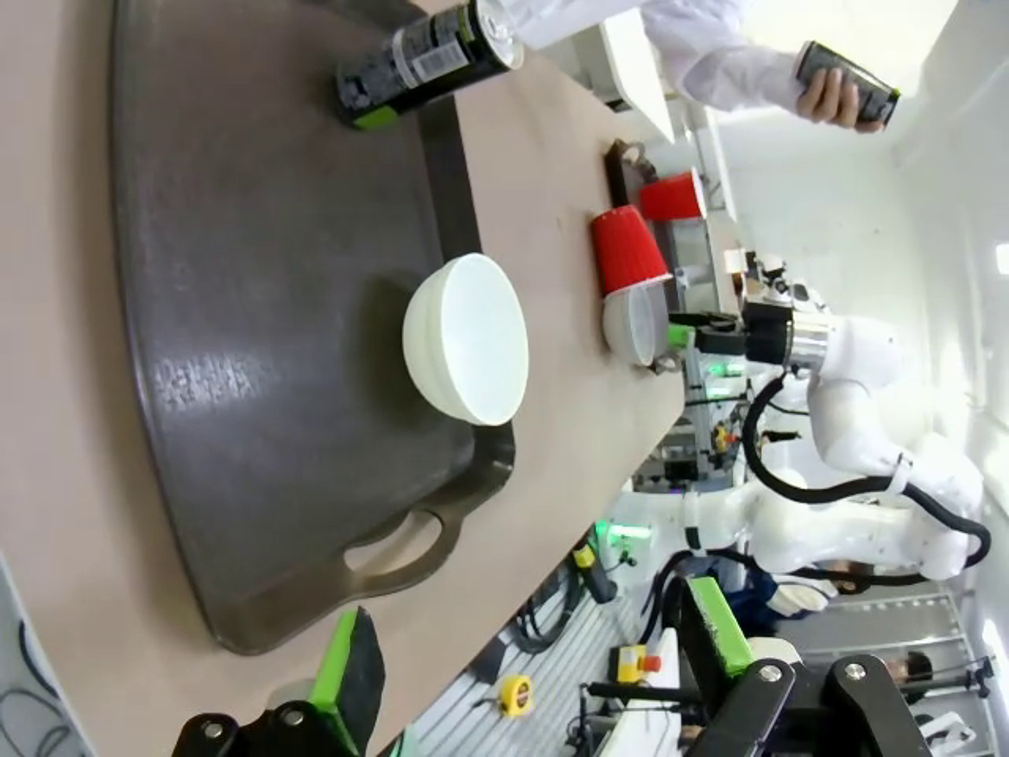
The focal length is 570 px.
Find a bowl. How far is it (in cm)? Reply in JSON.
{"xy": [464, 327], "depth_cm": 34.7}
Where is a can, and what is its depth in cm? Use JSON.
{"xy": [464, 46], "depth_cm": 28.4}
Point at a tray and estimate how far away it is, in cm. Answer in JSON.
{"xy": [281, 232], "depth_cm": 28.8}
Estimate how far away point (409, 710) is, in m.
0.339
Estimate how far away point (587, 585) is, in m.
0.955
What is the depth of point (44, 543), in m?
0.162
